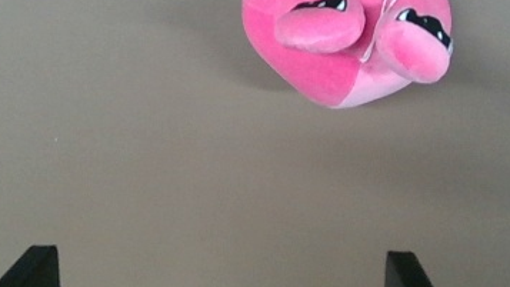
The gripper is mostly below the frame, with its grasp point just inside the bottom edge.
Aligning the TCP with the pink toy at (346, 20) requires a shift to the right.
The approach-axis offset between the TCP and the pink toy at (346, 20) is 0.204 meters.
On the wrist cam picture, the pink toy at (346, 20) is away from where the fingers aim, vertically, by 0.081 meters up.
